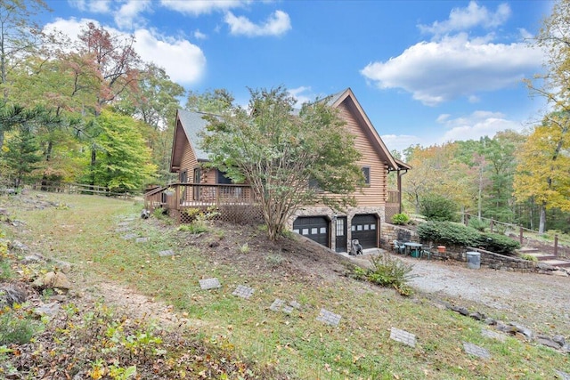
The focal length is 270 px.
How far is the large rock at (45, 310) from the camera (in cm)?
313.5
